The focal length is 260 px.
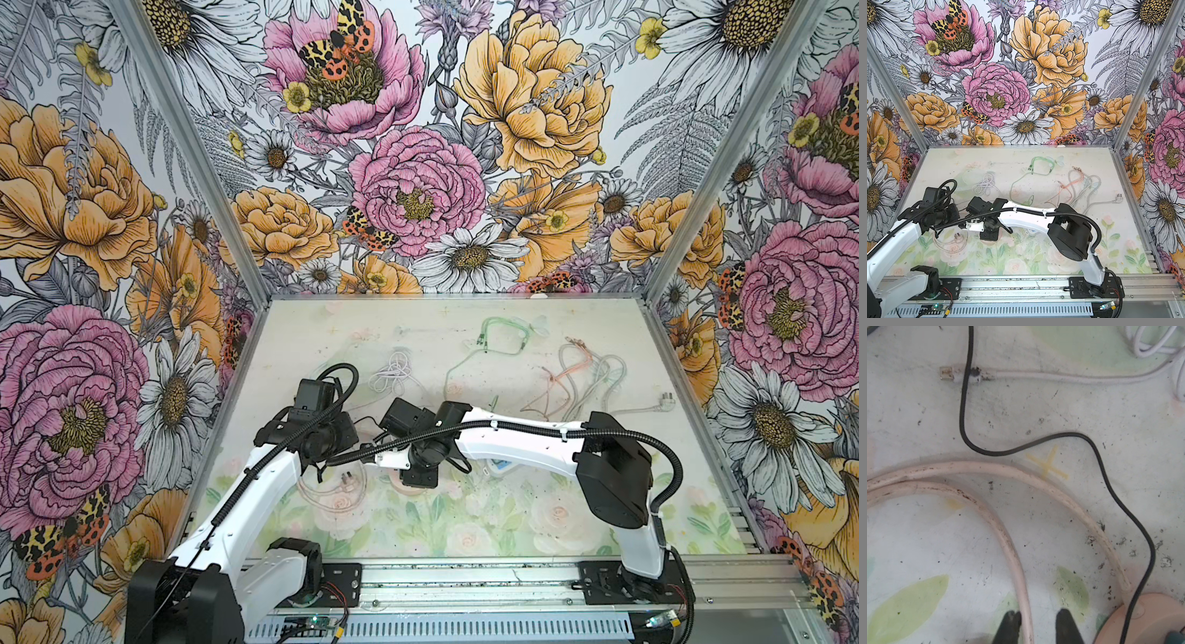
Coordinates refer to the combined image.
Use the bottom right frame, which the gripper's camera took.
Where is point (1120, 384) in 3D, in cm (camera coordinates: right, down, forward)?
(7.0, -7.0, 18.8)

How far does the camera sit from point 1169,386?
0.199 m

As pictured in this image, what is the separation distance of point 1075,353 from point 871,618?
204mm

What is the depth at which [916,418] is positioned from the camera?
15.7cm

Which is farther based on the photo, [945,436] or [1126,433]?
[1126,433]

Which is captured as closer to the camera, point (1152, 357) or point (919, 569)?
point (919, 569)

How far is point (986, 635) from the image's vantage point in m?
0.174

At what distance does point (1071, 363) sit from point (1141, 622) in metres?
0.173

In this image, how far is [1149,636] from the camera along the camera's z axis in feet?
0.565

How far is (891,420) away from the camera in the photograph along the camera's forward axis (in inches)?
6.06

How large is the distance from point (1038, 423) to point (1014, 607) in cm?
11.8

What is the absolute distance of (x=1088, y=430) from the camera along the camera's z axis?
18.4 centimetres

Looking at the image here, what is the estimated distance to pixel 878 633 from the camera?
0.522 ft

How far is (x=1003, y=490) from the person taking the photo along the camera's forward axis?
0.172m

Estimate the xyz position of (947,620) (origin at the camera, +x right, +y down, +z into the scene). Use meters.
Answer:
(-0.049, 0.080, 0.168)

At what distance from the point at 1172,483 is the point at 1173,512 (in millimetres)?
23
